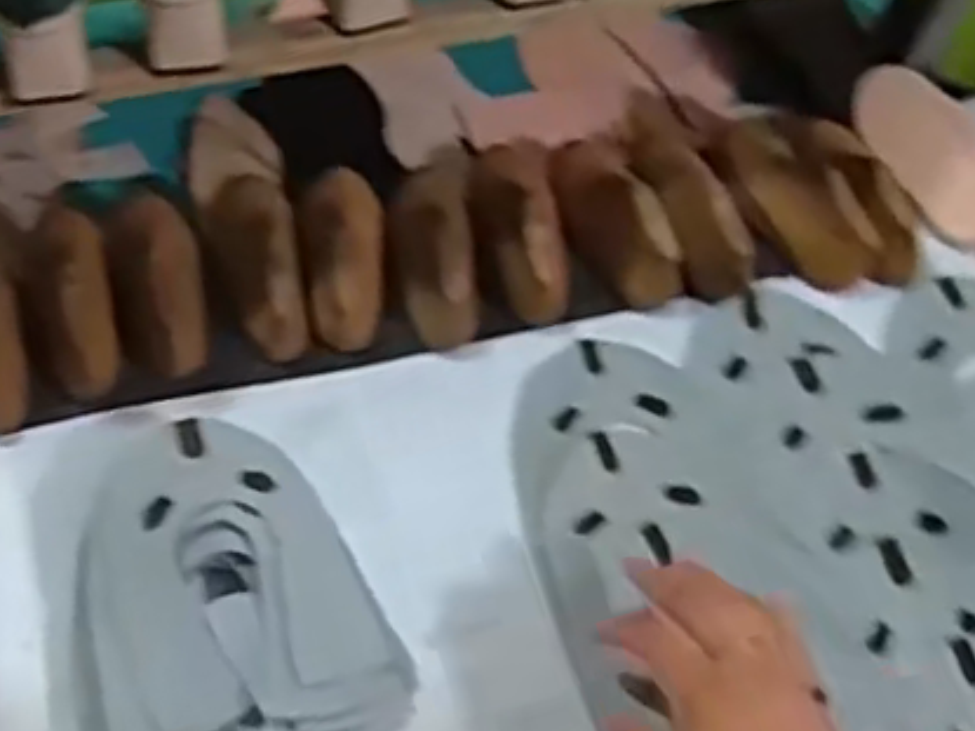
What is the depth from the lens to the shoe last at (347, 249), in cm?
82.1
